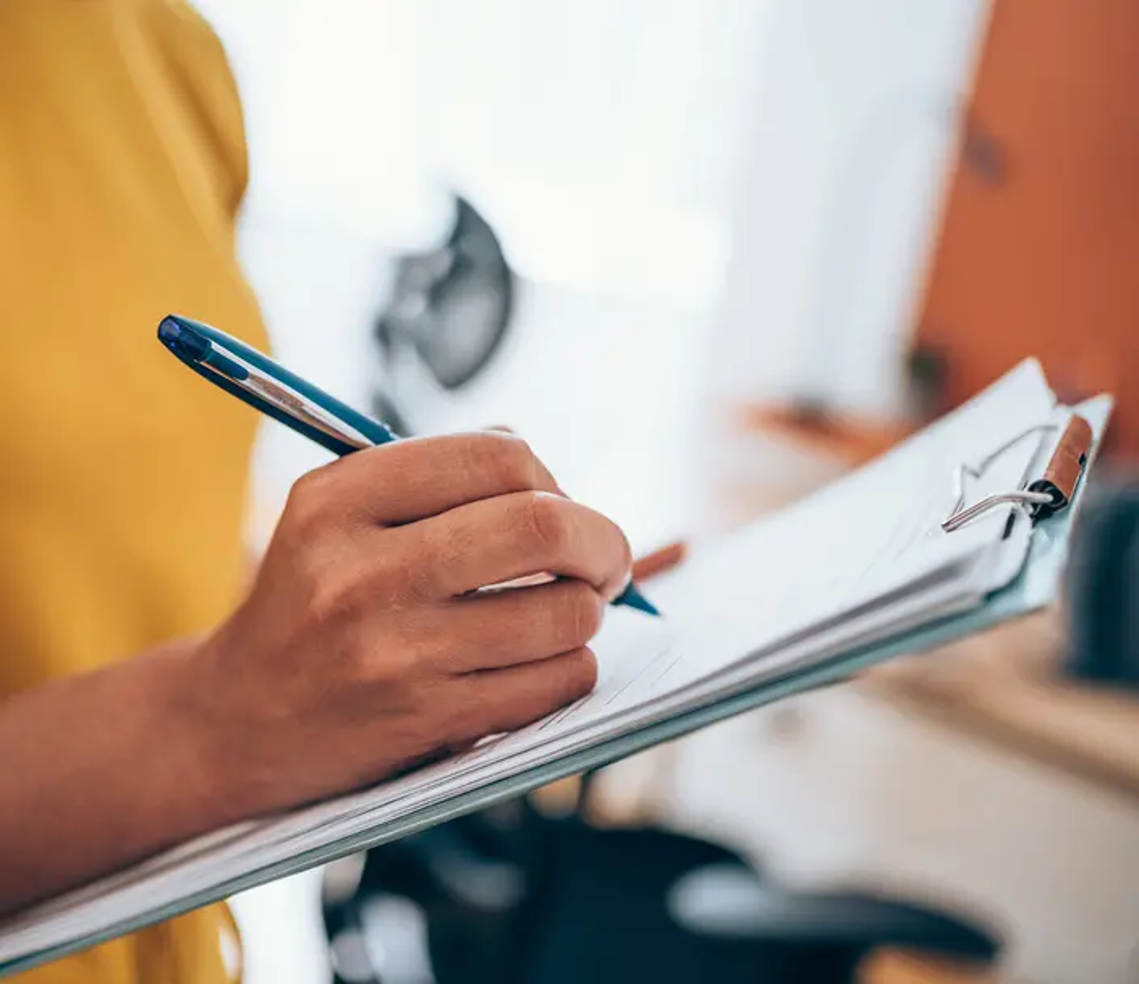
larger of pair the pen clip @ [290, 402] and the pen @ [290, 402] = The pen.
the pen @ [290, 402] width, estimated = 0.012 m.
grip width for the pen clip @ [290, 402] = 0.006 m.
